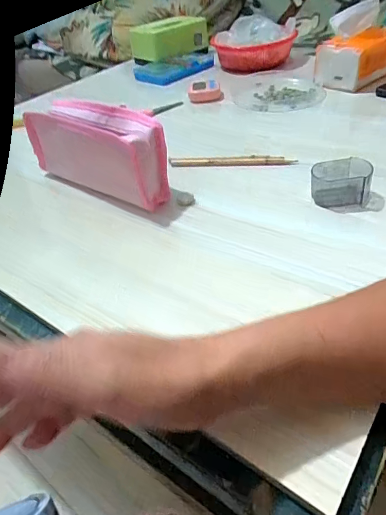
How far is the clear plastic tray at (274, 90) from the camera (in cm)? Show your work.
Edge pixels: (234, 93), (326, 93)
Physical size: about 16.1 cm
Apparent size = 326 - 234 = 92 px
Focal length: about 380 px
Depth = focal length * physical size / apparent size = 380 * 16.1 / 92 = 66.5 cm
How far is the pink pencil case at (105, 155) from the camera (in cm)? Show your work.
Edge pixels: (23, 116), (167, 170)
Physical size: about 18.1 cm
Apparent size = sqrt((167 - 23)^2 + (170 - 116)^2) = 154 px
Depth = focal length * physical size / apparent size = 380 * 18.1 / 154 = 44.7 cm
